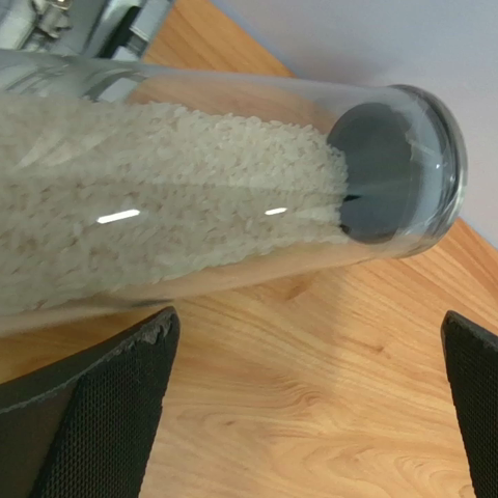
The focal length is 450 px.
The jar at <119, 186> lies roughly 2.7 inches from the fingertips.
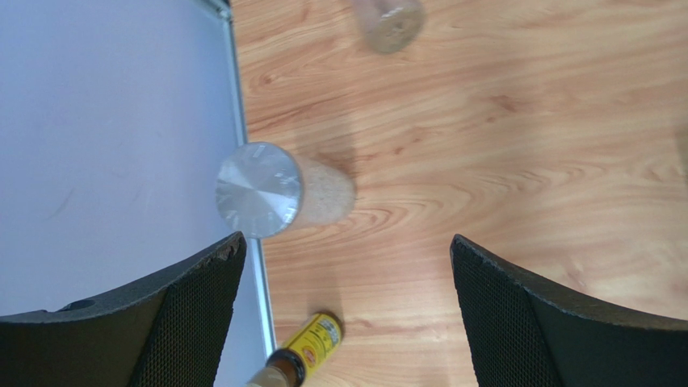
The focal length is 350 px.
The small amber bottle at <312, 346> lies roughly 8.0 inches from the fingertips.
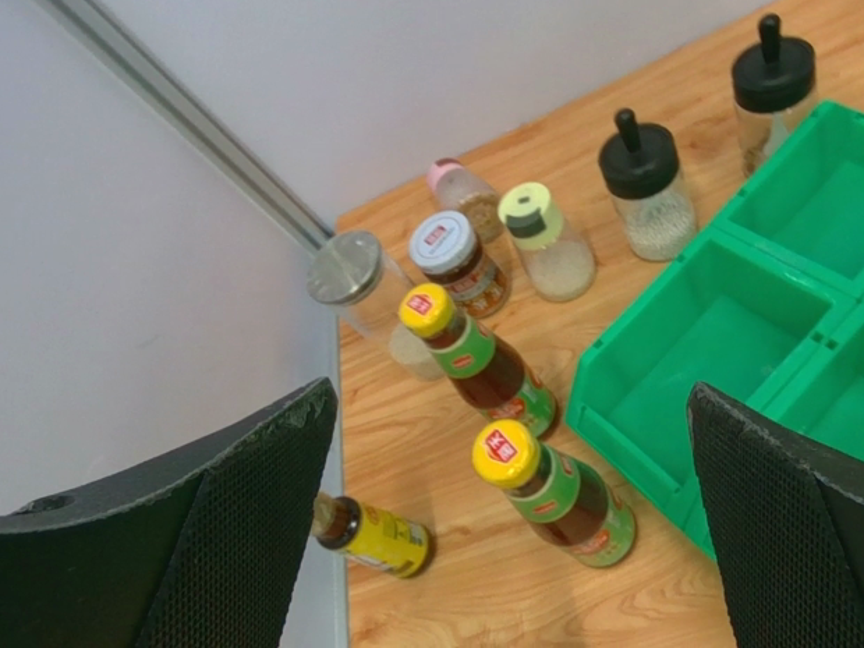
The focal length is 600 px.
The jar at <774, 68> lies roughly 16.7 inches from the fingertips.
